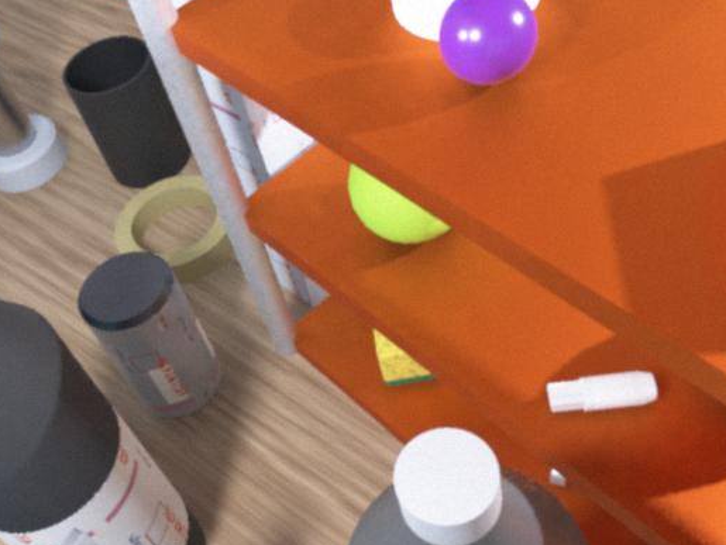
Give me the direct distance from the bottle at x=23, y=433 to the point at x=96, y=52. 484 millimeters.
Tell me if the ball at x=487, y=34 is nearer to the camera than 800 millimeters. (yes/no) Yes.
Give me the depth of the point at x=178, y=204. 787 millimeters.
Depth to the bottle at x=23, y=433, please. 385 millimeters.
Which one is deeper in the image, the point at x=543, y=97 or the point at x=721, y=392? The point at x=543, y=97.
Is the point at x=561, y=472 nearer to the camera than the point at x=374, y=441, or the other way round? The point at x=561, y=472.
